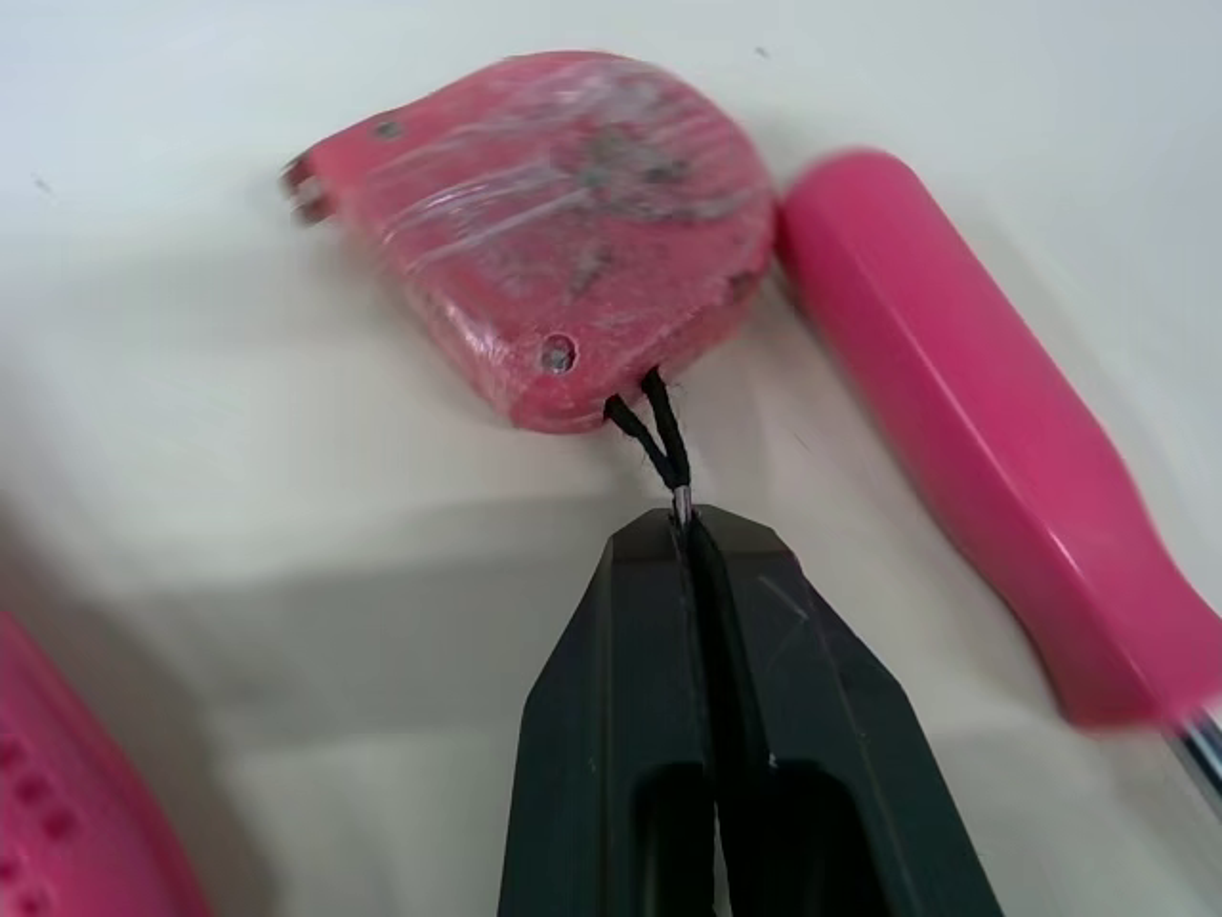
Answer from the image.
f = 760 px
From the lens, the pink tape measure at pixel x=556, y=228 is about 10.1 cm away.
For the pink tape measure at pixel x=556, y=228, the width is 5.5 cm.
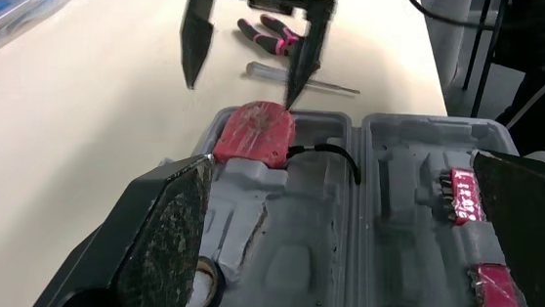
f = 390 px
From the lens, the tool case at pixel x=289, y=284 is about 21.8 cm away.
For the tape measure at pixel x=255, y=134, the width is 5.9 cm.
